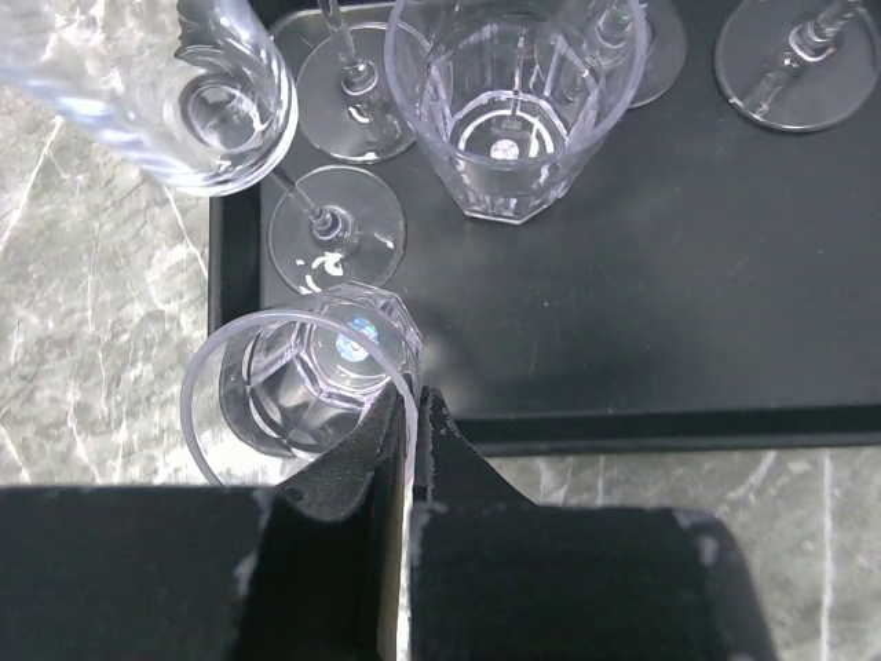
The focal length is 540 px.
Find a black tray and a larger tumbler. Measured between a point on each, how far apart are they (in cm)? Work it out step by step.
Black tray: at (690, 303), depth ~ 24.5 cm
Larger tumbler: at (512, 92), depth ~ 26.1 cm
Gap in the image plane ~ 13.0 cm
Depth gap = 26.1 - 24.5 = 1.6 cm
Total distance = sqrt(gap in the image plane**2 + depth gap**2) = sqrt(13.0**2 + 1.6**2) = 13.1 cm
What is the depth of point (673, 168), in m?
0.25
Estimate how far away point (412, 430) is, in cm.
11.8
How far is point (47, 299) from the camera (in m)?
0.28
